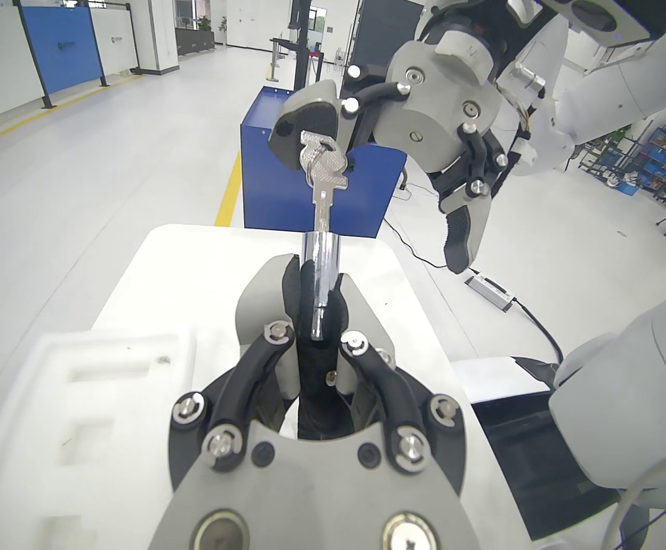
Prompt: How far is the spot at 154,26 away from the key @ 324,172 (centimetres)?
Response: Straight line: 649.0cm.

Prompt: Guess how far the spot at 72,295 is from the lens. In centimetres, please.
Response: 107.7cm.

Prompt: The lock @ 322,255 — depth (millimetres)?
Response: Roughly 116mm.

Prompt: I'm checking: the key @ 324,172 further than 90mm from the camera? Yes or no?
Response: yes

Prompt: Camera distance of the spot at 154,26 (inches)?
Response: It's 154.9in away.

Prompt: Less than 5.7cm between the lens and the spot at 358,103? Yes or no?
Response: no

